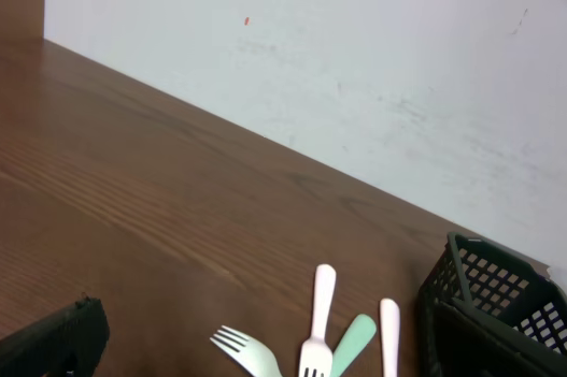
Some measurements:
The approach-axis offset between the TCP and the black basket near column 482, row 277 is 9.2 inches.
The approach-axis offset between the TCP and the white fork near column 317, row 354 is 5.4 inches.
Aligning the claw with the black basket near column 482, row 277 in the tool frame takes 9.4 inches to the right and 7.1 inches down.
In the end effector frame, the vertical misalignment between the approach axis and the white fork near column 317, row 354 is 7.3 inches down.
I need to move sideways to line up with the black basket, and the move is 9.4 inches to the right.
